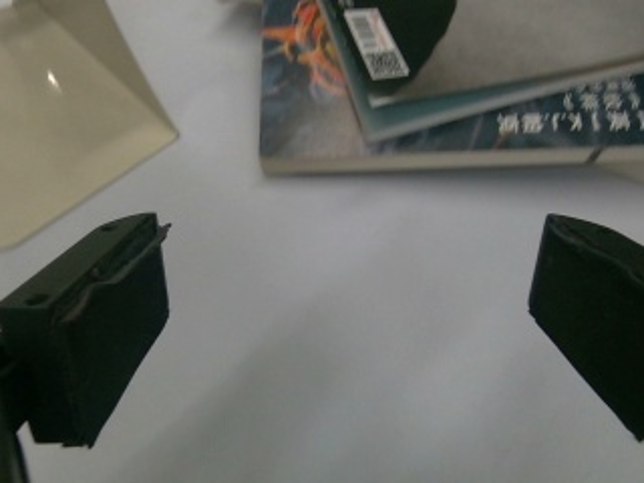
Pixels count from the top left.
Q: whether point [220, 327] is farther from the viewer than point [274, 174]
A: No.
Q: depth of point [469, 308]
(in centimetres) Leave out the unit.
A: 15.8
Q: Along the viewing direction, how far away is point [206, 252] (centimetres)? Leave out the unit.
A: 16.4
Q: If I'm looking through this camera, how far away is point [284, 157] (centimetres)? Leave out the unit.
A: 17.1
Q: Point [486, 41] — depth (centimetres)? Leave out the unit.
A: 17.9
